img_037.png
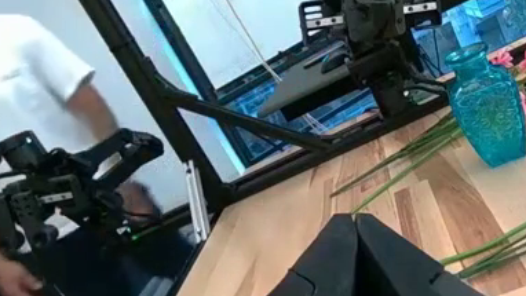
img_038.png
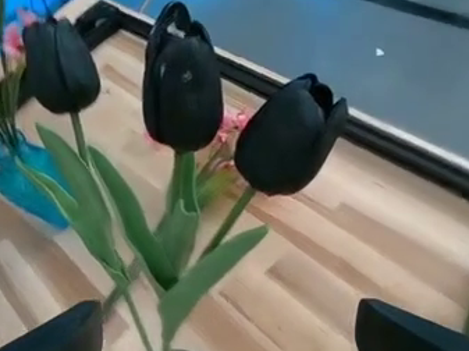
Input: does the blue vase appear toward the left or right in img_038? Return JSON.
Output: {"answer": "left"}
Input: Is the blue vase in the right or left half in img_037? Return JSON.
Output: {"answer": "right"}
